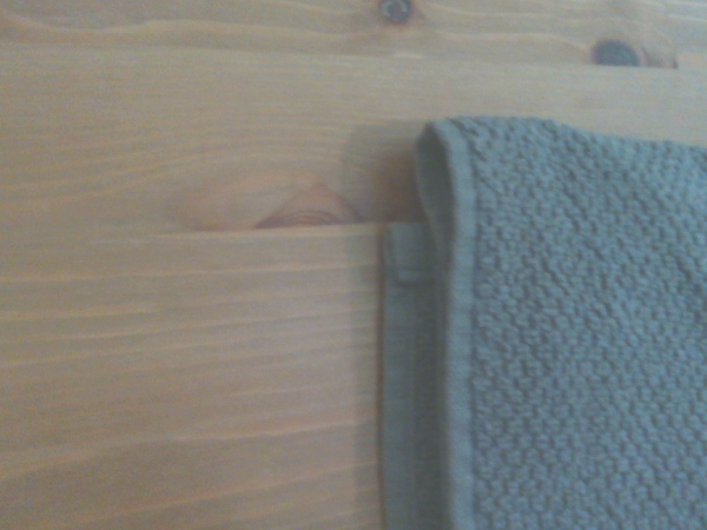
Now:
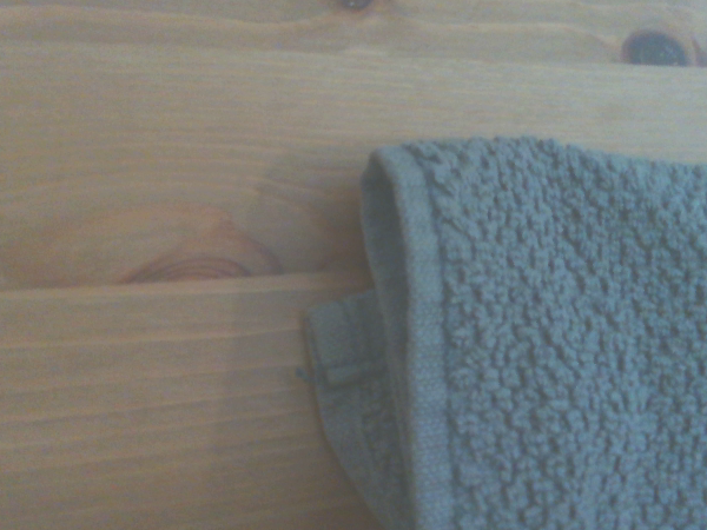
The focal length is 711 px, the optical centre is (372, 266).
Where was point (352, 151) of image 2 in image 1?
[405, 130]
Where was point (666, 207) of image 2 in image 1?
[634, 170]
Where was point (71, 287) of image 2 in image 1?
[216, 232]
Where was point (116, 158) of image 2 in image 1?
[240, 136]
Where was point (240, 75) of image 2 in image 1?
[322, 74]
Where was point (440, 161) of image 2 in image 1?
[477, 134]
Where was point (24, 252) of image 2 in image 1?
[182, 206]
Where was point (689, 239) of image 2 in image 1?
[652, 193]
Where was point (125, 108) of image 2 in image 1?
[244, 99]
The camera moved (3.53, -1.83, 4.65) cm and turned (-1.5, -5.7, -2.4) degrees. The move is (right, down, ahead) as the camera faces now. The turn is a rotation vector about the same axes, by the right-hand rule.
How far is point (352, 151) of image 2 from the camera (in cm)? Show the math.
In image 1: (405, 130)
Lens distortion: small
Corrected for the turn = (405, 130) rotated by (1.5, 5.7, 2.4) degrees = (483, 112)
Disparity in x = 483 - 352 = 131 px
Pixels from centre = 483 - 372 = 111 px
Depth = (focal length × move right - pixels from centre × move ahead) / disparity = (711 × 3.53 - 111 × 4.65) / 131 = (2509.83 - 516.15) / 131 = 1993.68 / 131 = 15.2 cm
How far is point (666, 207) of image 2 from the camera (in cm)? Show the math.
In image 1: (634, 170)
Lens distortion: small
Corrected for the turn = (634, 170) rotated by (1.5, 5.7, 2.4) degrees = (723, 159)
Disparity in x = 723 - 666 = 57 px
Pixels from centre = 723 - 372 = 351 px
Depth = (focal length × move right - pixels from centre × move ahead) / disparity = (711 × 3.53 - 351 × 4.65) / 57 = (2509.83 - 1632.15) / 57 = 877.68 / 57 = 15.4 cm
